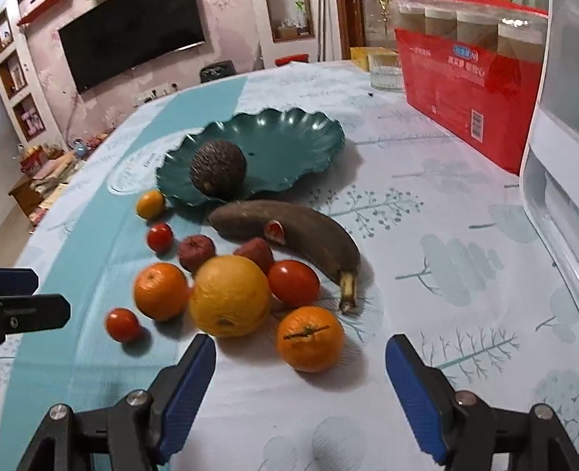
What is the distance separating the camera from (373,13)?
45.93 inches

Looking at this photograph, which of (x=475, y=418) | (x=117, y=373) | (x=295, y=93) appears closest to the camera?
(x=475, y=418)

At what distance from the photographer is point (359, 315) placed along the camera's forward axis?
19.3cm

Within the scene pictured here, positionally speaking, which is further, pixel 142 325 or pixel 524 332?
pixel 142 325

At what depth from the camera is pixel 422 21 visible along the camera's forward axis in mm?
312

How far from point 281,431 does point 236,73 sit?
211.0cm

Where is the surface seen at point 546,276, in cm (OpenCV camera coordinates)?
(22.2, 2.9, 18.1)

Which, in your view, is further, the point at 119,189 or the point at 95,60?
the point at 95,60

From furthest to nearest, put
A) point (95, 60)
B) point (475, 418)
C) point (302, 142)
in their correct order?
point (95, 60) > point (302, 142) > point (475, 418)

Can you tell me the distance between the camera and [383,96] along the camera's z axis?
51.5 centimetres

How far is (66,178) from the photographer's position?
4.255 ft

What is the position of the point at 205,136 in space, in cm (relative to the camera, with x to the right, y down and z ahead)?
(-12.8, -15.2, 42.4)

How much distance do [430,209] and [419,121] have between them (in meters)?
0.230

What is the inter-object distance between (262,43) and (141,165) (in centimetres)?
171.5

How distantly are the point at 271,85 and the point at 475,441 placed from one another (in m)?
0.751

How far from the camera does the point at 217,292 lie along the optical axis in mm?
169

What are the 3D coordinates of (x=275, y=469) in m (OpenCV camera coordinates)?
(-0.009, 0.129, 0.126)

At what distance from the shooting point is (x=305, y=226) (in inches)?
8.71

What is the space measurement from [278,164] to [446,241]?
0.688 ft

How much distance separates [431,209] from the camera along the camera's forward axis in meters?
0.261

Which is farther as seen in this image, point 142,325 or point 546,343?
point 142,325

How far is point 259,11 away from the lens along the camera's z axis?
5.032 ft

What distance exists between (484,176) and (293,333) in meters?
0.295
